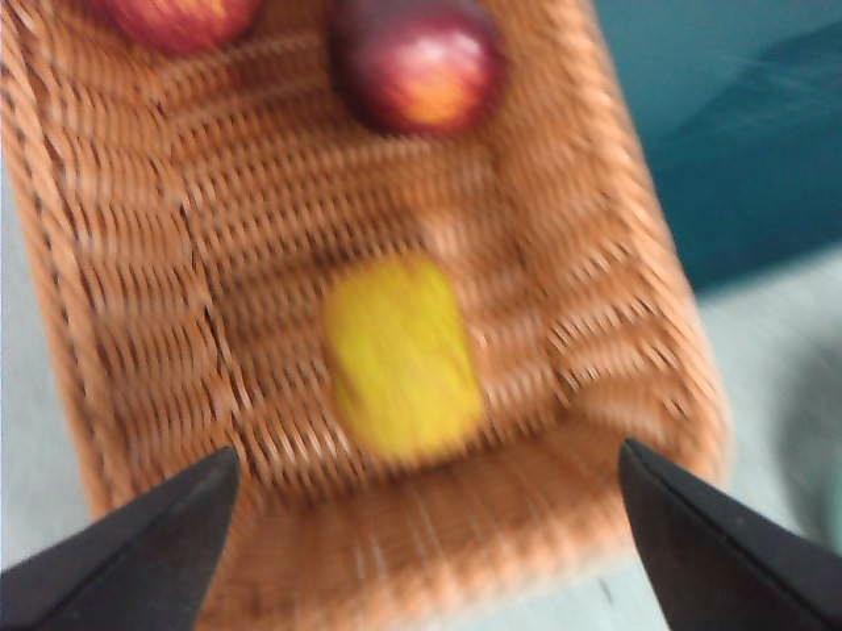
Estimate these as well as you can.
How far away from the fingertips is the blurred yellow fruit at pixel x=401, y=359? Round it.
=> about 0.07 m
